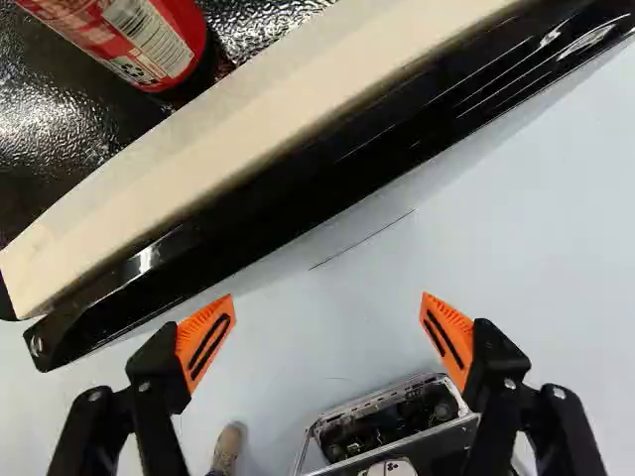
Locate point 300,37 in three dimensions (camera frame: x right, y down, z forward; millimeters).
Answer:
(-14, -110, 122)

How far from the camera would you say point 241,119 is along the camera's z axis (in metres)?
0.126

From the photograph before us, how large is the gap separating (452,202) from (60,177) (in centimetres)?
99.1

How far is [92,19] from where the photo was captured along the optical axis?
97mm

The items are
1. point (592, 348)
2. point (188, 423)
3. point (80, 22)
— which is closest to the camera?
point (80, 22)

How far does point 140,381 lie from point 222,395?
3.687 ft

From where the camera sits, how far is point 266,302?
3.170 ft

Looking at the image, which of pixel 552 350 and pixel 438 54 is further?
pixel 552 350

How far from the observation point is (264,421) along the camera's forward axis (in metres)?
0.977

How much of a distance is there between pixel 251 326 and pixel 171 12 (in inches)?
39.32

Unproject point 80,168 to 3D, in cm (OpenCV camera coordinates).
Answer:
(-15.5, -5.0, 14.6)

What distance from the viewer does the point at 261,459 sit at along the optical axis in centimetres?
97.8

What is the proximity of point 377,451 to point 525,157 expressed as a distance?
3.516 ft

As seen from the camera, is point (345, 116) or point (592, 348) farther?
point (592, 348)

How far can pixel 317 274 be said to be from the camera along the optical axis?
36.89 inches

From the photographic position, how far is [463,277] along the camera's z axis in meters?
0.876

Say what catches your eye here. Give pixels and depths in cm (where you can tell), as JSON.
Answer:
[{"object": "red can", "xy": [164, 40], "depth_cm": 11.3}, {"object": "black fridge", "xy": [54, 115]}]

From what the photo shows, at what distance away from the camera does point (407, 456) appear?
574 mm
